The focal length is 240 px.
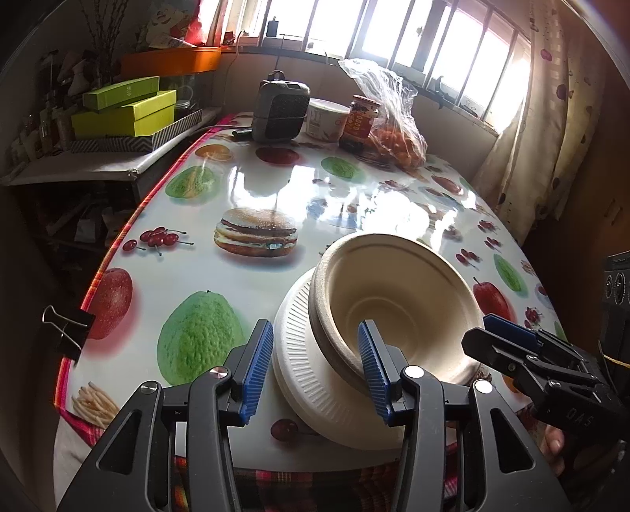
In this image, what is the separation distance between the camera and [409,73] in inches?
23.33

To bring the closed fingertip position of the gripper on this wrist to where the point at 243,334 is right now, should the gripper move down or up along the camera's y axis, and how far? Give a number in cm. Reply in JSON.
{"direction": "down", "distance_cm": 2.3}

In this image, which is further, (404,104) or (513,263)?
(404,104)

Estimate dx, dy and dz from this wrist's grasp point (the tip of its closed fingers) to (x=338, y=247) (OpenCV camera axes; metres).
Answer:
(0.017, -0.046, 0.029)

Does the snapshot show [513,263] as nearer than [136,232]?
No

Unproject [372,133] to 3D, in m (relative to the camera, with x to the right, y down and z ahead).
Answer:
(0.151, -0.334, 0.539)

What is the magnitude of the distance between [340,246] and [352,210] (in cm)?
19.5

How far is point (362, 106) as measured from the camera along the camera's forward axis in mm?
433

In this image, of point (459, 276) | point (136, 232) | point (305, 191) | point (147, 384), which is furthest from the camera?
point (305, 191)

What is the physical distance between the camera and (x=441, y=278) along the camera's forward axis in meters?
0.176

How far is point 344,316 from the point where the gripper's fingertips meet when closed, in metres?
0.051

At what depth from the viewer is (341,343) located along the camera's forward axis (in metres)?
0.114

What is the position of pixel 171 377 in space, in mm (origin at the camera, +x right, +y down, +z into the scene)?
(-108, 86, 146)

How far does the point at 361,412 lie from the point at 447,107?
0.918 meters

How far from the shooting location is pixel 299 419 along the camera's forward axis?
15.0cm

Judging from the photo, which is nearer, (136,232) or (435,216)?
(136,232)

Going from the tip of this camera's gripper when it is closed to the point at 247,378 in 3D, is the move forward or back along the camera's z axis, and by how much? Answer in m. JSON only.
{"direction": "back", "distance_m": 0.054}

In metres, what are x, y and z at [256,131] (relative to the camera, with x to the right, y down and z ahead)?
(-0.110, -0.258, 0.411)

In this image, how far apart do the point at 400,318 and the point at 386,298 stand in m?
0.021

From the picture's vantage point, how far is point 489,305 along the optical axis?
27.6 centimetres

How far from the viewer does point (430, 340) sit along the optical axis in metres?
0.168

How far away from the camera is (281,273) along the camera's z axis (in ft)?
0.778

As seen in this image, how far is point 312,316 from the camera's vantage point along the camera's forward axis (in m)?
0.129

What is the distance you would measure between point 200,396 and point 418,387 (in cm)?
7.0

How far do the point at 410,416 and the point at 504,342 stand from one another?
9.3cm

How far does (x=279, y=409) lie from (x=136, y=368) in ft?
0.387

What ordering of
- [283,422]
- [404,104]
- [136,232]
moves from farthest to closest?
[404,104], [136,232], [283,422]
